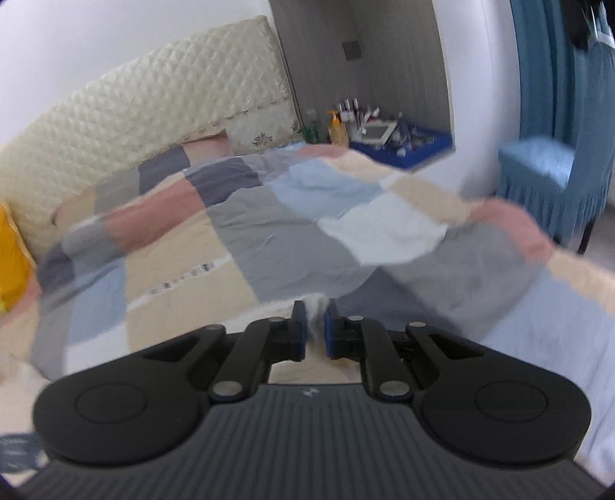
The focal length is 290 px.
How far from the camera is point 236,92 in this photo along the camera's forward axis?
34.84 inches

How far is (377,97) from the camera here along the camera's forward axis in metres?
1.15

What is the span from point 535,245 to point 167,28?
1202 millimetres

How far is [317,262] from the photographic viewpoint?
16.12 inches

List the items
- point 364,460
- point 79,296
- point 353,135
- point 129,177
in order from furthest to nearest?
point 353,135 → point 129,177 → point 79,296 → point 364,460

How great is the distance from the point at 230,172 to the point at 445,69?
0.79 meters

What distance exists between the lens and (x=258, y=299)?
38.5cm

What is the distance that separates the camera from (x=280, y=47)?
90.5cm

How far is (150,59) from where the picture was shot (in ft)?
2.32

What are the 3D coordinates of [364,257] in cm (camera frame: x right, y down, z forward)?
(7.1, 2.7, 38.4)

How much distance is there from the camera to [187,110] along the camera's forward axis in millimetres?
829

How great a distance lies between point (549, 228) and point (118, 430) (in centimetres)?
115.6

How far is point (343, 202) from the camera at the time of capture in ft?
1.70

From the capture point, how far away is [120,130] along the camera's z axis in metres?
0.74

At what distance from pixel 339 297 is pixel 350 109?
997 mm

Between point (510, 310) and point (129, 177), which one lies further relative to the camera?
point (129, 177)

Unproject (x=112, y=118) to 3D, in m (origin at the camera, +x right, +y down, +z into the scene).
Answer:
(-0.662, -0.394, 0.716)

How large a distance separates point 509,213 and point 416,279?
0.612ft

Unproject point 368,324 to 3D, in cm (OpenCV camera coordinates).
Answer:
(1.9, 2.9, 9.2)

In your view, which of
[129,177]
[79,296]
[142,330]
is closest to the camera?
[142,330]

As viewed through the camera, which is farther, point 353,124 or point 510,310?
point 353,124

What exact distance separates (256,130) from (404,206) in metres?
0.71

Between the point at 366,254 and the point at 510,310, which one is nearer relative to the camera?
the point at 510,310
